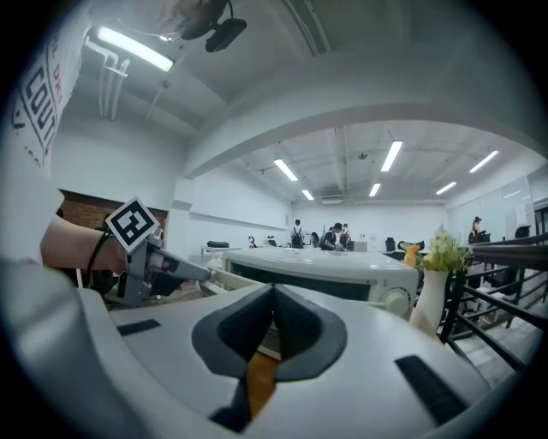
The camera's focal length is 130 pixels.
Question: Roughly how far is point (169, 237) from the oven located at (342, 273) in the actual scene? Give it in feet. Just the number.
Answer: 9.4

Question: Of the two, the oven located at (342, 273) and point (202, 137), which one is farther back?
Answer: point (202, 137)

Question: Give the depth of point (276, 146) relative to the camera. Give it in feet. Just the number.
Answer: 9.8

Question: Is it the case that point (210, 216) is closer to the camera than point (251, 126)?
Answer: No

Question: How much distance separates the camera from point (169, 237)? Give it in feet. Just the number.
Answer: 6.7

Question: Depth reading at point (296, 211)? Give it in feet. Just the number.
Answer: 19.9

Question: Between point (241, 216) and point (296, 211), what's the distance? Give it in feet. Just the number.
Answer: 10.2

